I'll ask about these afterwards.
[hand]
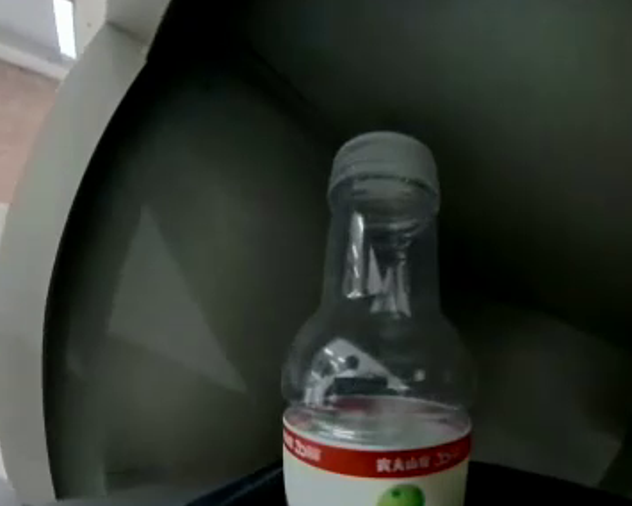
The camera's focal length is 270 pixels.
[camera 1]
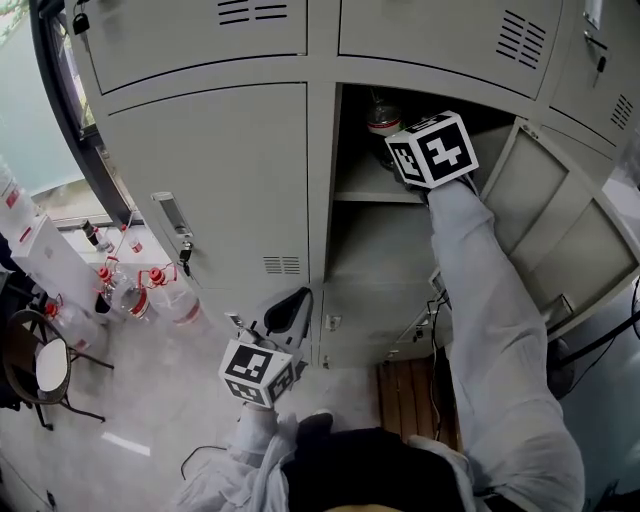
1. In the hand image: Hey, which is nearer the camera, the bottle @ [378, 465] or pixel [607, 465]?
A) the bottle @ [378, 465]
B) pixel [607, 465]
A)
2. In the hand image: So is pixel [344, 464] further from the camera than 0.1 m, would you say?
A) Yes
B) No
B)
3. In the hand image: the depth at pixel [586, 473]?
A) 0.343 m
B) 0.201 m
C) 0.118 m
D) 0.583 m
C)
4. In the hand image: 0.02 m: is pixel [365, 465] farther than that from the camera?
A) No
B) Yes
B)
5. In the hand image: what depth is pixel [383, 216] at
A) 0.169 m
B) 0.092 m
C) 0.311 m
B)
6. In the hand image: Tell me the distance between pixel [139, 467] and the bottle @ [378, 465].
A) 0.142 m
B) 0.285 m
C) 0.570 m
A)
